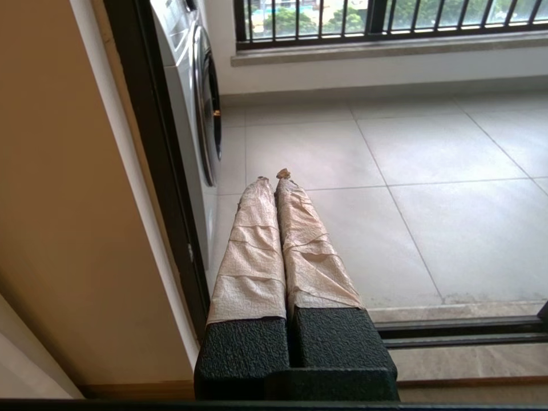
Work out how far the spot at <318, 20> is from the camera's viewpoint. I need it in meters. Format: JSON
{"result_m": 2.374}

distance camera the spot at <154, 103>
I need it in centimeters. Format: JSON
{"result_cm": 53.0}

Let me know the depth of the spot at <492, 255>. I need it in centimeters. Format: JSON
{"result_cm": 139.5}

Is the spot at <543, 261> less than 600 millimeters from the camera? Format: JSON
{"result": false}

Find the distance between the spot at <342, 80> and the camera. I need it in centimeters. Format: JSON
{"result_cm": 241.3}

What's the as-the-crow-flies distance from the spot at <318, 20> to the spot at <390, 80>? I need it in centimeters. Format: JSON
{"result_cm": 59.1}

